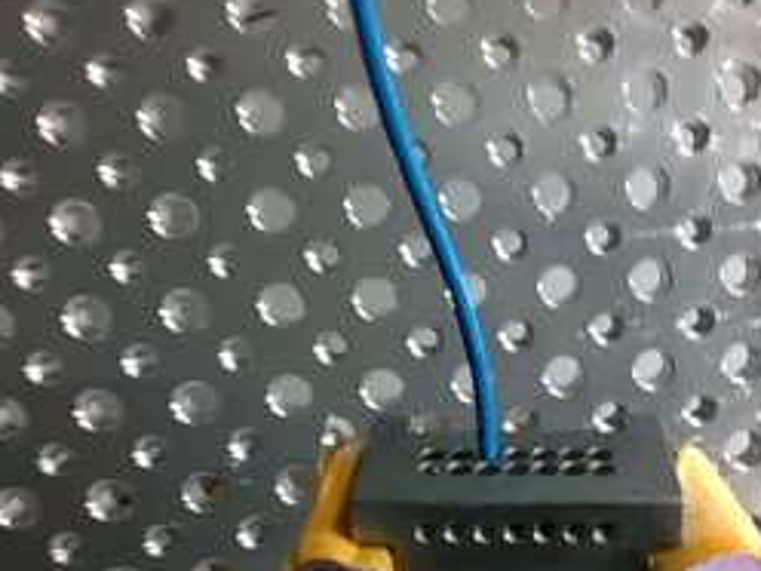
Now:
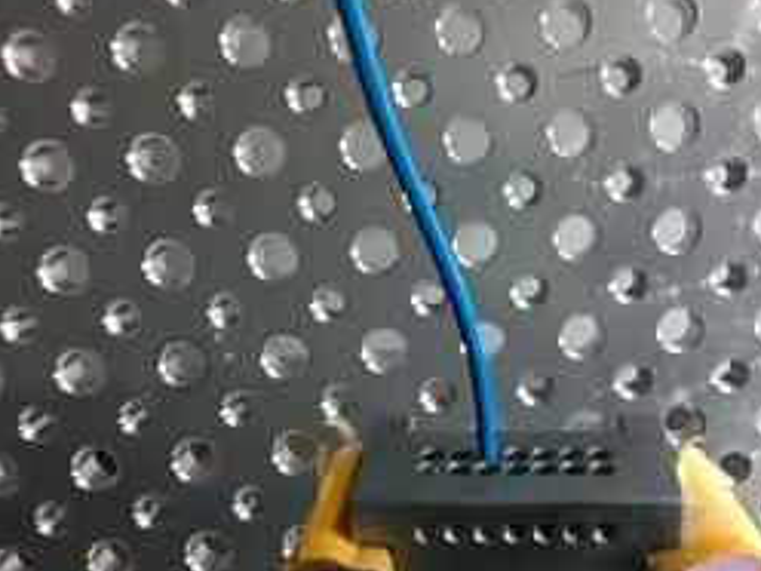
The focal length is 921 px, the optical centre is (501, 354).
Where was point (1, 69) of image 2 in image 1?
[32, 133]
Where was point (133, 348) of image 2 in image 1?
[149, 388]
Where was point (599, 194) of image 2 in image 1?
[580, 247]
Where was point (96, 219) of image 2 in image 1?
[119, 271]
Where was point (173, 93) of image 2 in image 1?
[192, 158]
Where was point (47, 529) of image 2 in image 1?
[62, 558]
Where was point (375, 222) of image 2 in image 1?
[376, 272]
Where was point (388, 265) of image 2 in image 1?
[386, 312]
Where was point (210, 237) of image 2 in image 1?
[222, 287]
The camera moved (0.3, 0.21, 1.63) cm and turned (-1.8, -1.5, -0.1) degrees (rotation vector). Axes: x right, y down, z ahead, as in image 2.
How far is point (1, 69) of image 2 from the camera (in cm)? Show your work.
In image 1: (32, 133)
Lens distortion: small
Corrected for the turn = (32, 133) rotated by (1.8, 1.5, 0.1) degrees = (59, 104)
Disparity in x = 59 - 1 = 58 px
Pixels from centre = 59 - 501 = -442 px
Depth = (focal length * move right - pixels from centre * move ahead) / disparity = (921 * 0.3 - (-442) * 1.63) / 58 = (276.3 - (-720.46)) / 58 = 996.76 / 58 = 17.2 cm
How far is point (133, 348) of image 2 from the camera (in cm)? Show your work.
In image 1: (149, 388)
Lens distortion: small
Corrected for the turn = (149, 388) rotated by (1.8, 1.5, 0.1) degrees = (177, 358)
Disparity in x = 177 - 133 = 44 px
Pixels from centre = 177 - 501 = -324 px
Depth = (focal length * move right - pixels from centre * move ahead) / disparity = (921 * 0.3 - (-324) * 1.63) / 44 = (276.3 - (-528.12)) / 44 = 804.42 / 44 = 18.3 cm
